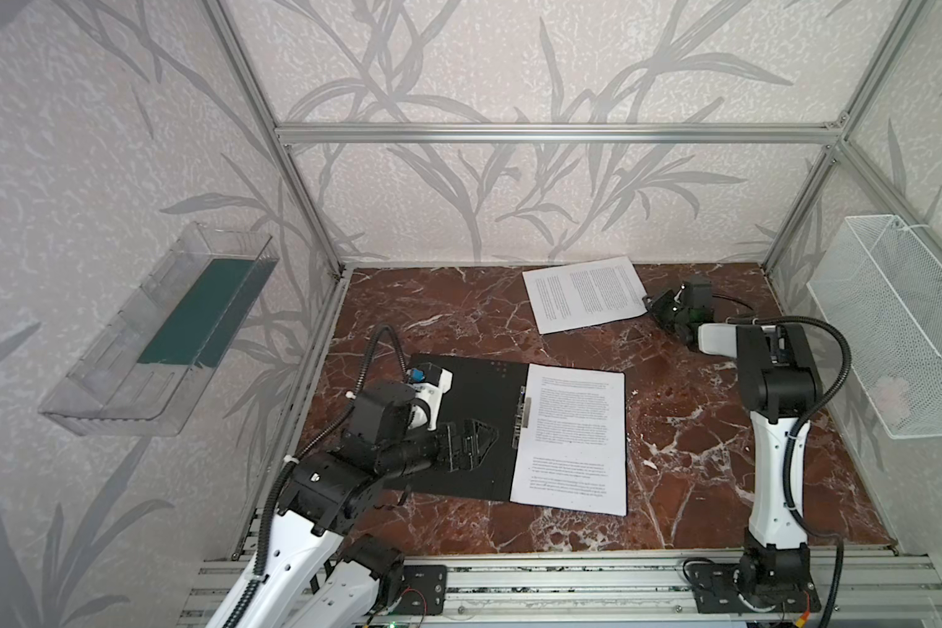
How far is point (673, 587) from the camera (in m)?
0.77
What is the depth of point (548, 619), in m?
0.73
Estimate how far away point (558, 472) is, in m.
0.88
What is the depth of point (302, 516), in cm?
46.5
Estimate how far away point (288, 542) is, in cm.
45.3
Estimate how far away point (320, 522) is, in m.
0.46
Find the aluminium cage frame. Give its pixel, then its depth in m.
(417, 568), 0.768 m
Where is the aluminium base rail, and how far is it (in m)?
(642, 588), 0.768 m
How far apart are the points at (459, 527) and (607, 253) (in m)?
0.77
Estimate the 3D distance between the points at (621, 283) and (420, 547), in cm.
75.9
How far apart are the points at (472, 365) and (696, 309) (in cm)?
50.6
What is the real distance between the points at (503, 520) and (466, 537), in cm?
7.1
